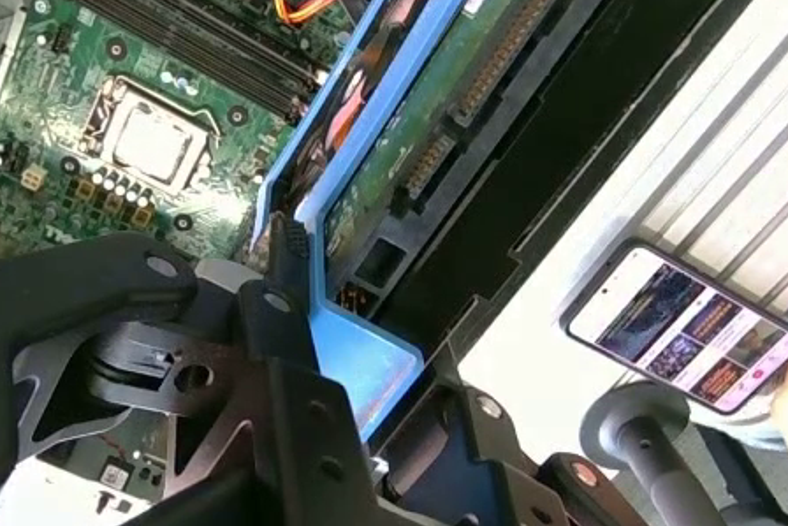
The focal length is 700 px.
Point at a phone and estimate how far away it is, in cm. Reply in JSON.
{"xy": [655, 315], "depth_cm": 46.8}
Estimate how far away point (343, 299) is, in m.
0.142
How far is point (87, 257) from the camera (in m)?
0.101
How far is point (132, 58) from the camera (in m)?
0.384
